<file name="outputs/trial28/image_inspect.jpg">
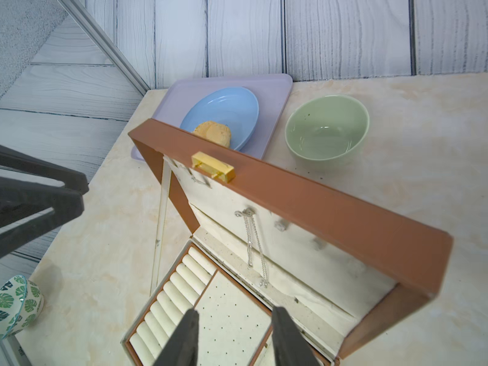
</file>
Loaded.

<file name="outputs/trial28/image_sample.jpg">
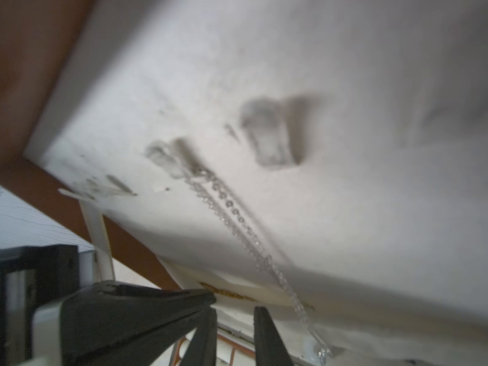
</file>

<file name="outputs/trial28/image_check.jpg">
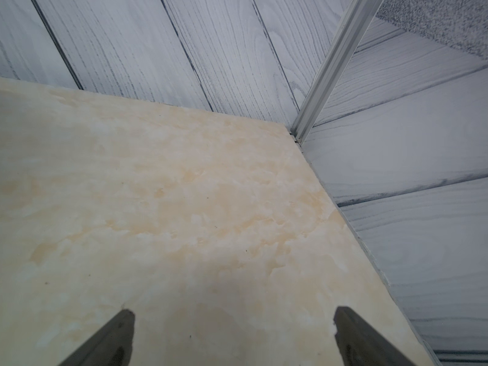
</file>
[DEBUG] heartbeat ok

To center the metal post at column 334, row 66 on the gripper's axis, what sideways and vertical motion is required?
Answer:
The offset is 18.3 centimeters to the right and 11.4 centimeters up.
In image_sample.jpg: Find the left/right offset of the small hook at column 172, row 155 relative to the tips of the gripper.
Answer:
Close to 1.7 centimeters to the left.
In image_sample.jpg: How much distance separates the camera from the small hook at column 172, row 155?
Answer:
That's 5.4 centimeters.
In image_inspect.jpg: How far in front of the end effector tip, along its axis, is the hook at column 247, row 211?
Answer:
7.8 centimeters more.
